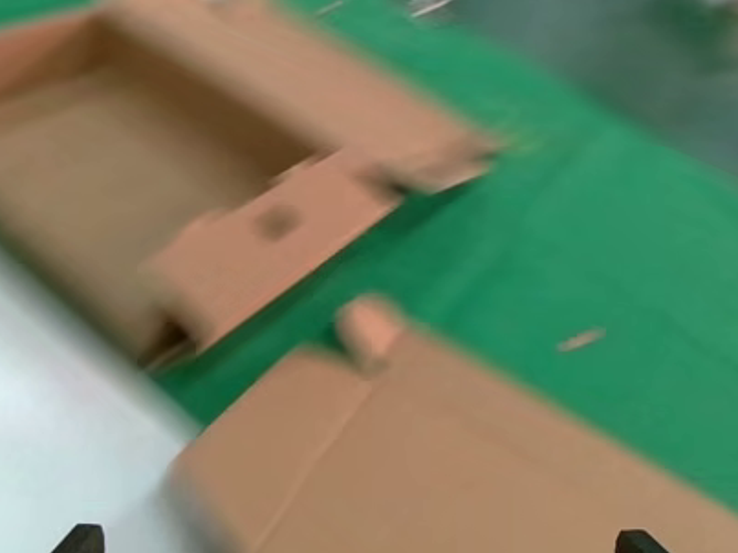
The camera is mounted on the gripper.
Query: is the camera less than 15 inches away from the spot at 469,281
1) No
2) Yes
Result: 1) No
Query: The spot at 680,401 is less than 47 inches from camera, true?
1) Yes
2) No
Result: 1) Yes
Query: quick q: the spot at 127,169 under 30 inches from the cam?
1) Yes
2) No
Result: 1) Yes
